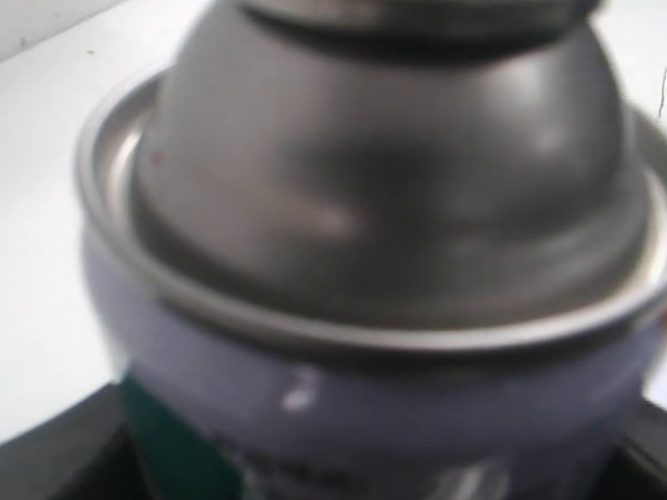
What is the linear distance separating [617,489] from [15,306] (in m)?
0.258

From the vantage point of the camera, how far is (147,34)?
0.430 m

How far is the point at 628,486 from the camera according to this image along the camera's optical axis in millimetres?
77

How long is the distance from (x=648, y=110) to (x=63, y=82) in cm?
40.5

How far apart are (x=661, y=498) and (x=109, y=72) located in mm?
402

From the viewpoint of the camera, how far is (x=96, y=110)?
360mm

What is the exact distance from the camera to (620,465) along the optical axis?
7.8 centimetres

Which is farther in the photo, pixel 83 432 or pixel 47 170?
pixel 47 170

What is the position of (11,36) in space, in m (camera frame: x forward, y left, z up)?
(0.386, 0.211, 0.140)

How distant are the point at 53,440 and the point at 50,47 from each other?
1.319 feet

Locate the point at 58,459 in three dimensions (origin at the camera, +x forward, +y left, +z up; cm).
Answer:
(7.2, 3.3, -2.5)

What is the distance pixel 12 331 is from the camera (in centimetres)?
25.7

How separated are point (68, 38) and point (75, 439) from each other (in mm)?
412

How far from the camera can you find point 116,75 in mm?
393

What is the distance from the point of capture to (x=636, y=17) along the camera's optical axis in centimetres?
52.7

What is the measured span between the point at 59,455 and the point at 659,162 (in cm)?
40.8

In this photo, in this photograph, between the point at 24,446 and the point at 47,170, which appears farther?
the point at 47,170

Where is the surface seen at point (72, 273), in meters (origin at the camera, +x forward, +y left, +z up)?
(0.281, 0.123, -0.011)

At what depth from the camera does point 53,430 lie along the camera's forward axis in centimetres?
7.8

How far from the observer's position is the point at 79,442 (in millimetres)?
76
